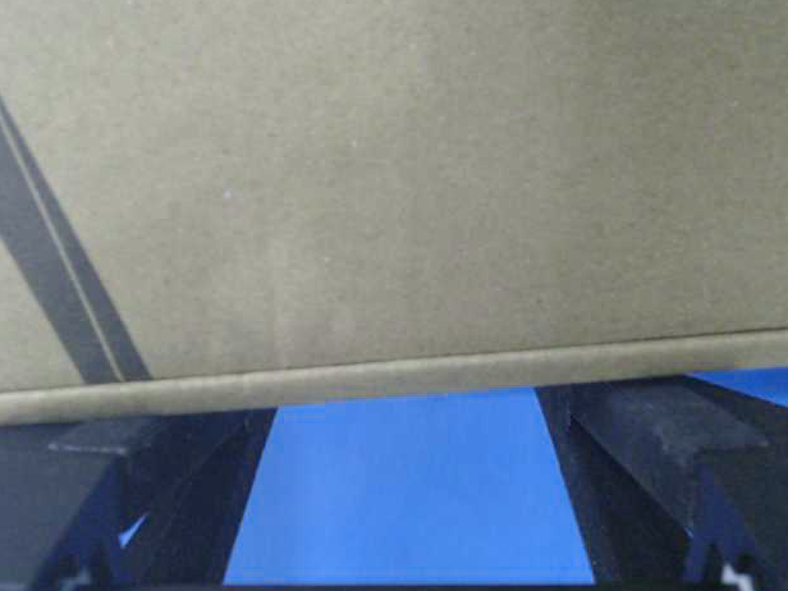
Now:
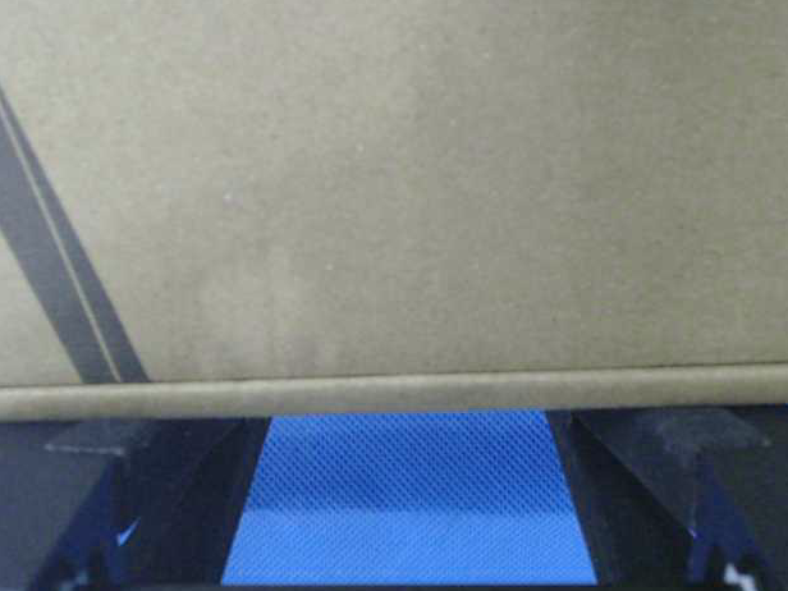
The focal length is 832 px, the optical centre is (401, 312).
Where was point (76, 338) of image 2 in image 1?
moved
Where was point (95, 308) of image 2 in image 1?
moved
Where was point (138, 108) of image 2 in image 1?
moved
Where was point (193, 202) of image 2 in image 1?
moved
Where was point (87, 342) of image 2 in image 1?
moved
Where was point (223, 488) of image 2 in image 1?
on the gripper
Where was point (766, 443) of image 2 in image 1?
on the gripper
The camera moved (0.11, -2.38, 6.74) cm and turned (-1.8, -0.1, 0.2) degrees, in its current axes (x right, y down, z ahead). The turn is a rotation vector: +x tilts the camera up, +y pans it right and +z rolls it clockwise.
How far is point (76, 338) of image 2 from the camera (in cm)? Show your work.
In image 1: it moved, so can't triangulate
Estimated depth: about 9.6 cm
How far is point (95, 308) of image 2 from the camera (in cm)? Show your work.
In image 1: it moved, so can't triangulate
Estimated depth: about 9.4 cm
